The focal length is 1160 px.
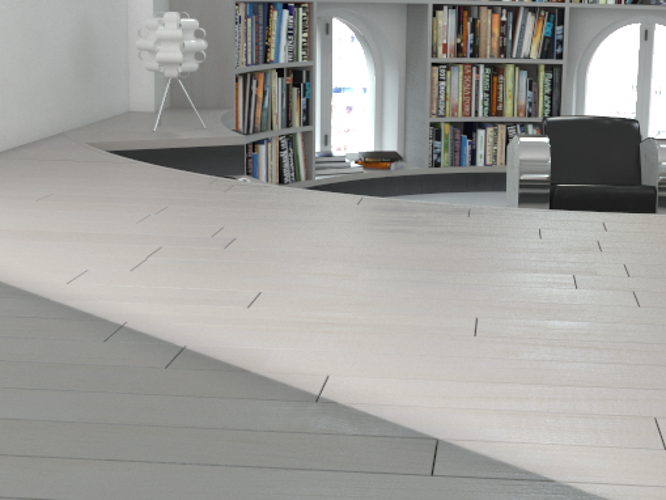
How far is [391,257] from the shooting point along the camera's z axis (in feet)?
9.43

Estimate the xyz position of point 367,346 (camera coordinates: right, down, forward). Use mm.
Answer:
(64, 178, 2172)

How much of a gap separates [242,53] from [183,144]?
1.46 metres

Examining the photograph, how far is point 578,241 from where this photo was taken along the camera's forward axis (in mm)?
3059

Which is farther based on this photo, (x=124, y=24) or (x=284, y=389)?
(x=124, y=24)

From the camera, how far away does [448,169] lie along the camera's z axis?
770 cm

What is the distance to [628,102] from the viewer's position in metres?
31.1

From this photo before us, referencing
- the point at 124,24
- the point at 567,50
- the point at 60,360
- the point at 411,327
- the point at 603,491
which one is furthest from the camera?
the point at 567,50

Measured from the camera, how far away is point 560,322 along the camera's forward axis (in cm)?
232

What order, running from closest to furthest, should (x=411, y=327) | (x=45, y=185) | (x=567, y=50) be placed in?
(x=411, y=327) < (x=45, y=185) < (x=567, y=50)

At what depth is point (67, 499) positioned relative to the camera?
155 centimetres

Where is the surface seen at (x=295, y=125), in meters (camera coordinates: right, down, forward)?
(-0.23, -0.75, 7.00)

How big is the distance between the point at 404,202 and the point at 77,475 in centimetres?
211

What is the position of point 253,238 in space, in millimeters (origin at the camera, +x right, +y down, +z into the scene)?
(-206, -30, 3069)

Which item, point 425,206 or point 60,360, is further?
point 425,206

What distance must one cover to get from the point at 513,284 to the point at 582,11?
18.5 ft

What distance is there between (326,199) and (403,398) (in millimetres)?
1782

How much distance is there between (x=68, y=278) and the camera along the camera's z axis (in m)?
2.66

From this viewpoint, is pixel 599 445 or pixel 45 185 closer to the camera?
pixel 599 445

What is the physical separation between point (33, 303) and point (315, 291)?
582 mm

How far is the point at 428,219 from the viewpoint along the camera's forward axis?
3339 mm

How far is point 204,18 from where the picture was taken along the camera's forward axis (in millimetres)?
6118

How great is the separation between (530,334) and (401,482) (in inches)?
28.8
